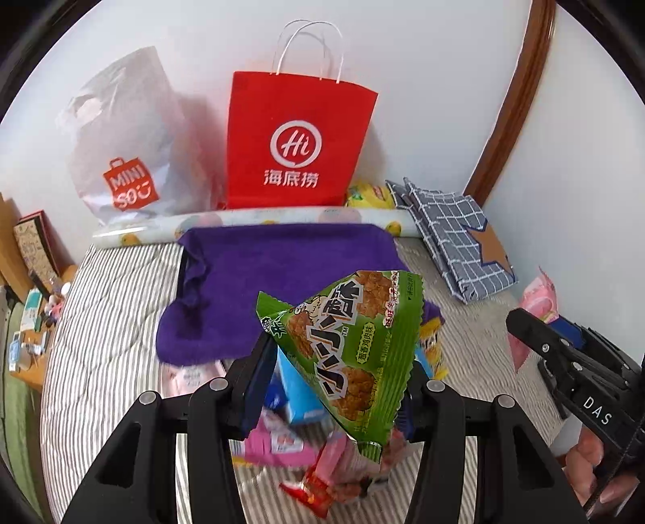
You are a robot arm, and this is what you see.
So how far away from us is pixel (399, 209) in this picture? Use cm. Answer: 54.0 cm.
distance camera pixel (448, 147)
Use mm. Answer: 548 mm.
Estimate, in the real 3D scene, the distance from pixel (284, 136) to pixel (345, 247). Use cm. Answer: 21.8 cm.
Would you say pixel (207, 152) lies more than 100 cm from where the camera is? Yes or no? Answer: No.
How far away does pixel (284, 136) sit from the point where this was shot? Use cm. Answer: 35.1 cm.
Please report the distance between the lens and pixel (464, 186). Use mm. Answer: 667 mm.
